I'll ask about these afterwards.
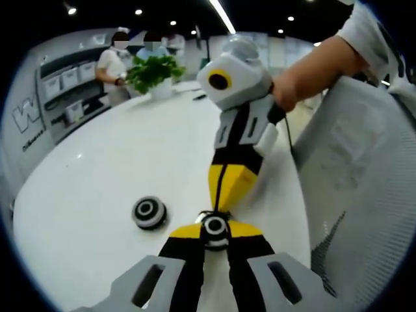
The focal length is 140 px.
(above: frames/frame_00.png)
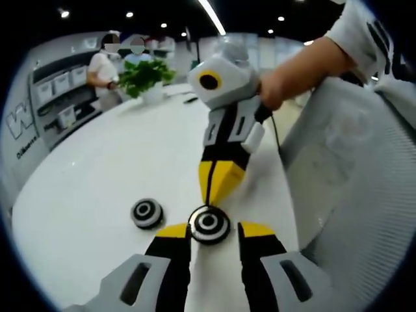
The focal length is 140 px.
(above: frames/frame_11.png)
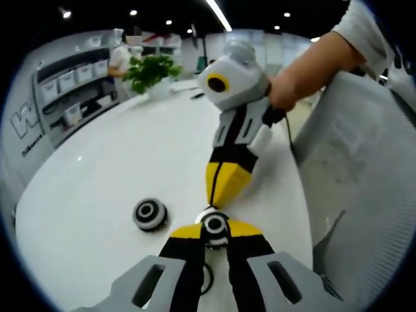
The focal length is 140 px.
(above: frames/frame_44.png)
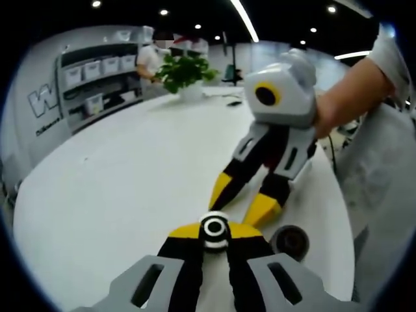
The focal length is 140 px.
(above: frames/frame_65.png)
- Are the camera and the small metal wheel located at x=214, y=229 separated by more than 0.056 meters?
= yes
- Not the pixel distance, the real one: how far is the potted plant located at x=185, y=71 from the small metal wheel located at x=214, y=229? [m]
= 0.741
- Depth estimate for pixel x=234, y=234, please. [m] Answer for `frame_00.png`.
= 0.092
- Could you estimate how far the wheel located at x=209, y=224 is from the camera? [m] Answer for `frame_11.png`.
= 0.133
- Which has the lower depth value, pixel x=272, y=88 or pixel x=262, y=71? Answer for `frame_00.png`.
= pixel x=262, y=71
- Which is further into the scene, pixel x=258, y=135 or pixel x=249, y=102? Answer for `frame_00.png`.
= pixel x=249, y=102
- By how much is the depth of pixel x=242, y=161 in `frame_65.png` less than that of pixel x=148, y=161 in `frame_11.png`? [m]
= 0.106
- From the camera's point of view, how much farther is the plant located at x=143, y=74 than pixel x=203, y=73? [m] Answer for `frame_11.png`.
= 0.446
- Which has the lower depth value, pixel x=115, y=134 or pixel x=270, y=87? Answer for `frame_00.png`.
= pixel x=270, y=87
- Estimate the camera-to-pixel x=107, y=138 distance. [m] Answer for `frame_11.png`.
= 0.395
